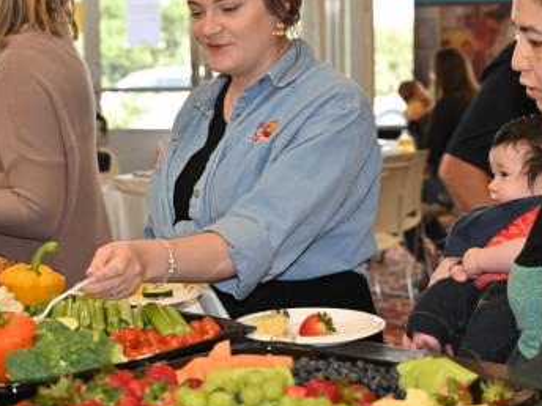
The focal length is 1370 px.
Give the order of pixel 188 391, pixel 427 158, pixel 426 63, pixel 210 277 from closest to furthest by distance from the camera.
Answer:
1. pixel 188 391
2. pixel 210 277
3. pixel 427 158
4. pixel 426 63

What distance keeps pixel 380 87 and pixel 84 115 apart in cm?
928

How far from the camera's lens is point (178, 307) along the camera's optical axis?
8.75 ft

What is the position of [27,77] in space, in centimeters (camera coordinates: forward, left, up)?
(323, 57, 29)

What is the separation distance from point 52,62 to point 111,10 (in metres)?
9.68

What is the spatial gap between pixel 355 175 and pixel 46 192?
2.78ft

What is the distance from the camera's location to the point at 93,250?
11.2 ft

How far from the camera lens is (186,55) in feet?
42.3

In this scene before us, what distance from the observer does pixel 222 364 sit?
190 centimetres

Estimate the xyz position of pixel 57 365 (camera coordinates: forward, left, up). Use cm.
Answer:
(197, 30, -23)

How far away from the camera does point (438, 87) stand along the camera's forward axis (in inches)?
321

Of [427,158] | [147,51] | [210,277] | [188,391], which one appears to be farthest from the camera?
[147,51]

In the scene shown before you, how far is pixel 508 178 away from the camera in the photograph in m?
2.88

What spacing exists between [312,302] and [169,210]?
376mm

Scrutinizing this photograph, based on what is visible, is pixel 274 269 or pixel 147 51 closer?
pixel 274 269

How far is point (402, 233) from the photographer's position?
8098mm

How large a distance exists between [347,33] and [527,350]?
10.3m

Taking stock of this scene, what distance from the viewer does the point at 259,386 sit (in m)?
1.65

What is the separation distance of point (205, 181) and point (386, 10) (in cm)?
960

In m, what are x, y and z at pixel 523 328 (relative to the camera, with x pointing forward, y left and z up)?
(2.17, -0.40, -0.20)

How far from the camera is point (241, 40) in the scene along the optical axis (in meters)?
2.74

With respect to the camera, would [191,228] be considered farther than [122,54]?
No
